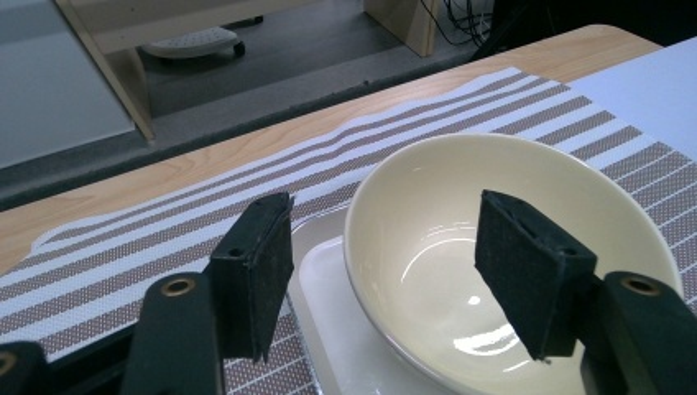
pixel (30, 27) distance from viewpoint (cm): 90.5
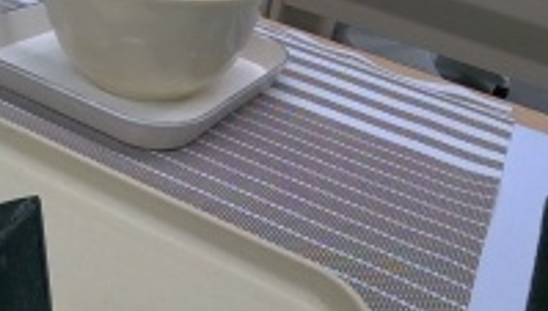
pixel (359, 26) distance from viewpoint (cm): 148.8
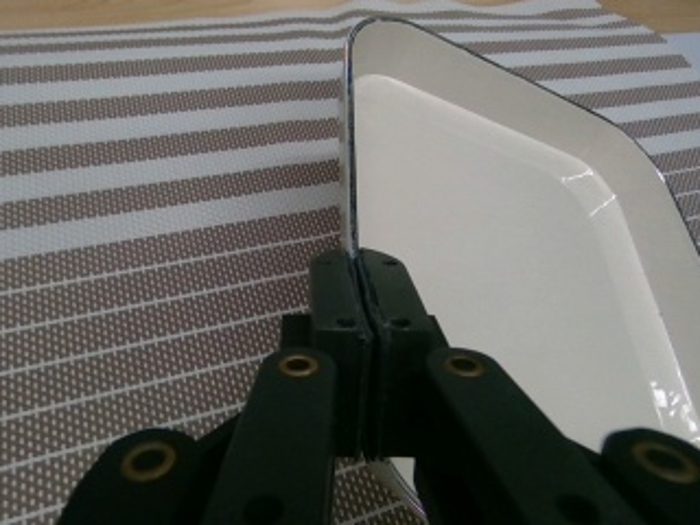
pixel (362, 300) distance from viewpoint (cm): 9.0
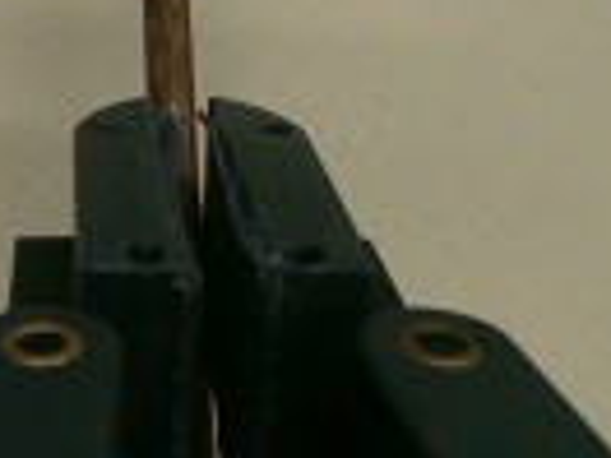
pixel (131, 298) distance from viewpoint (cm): 7.7
